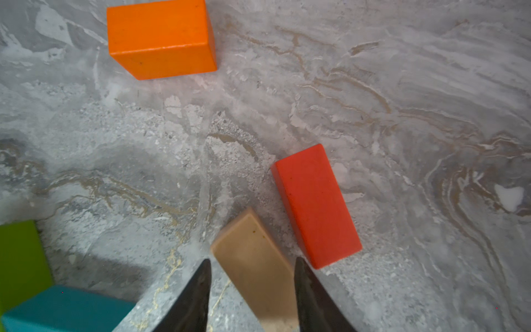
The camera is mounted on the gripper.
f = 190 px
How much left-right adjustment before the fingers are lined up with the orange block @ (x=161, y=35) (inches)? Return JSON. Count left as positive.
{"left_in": 2.3}
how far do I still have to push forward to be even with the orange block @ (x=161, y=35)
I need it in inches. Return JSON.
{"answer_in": 2.8}
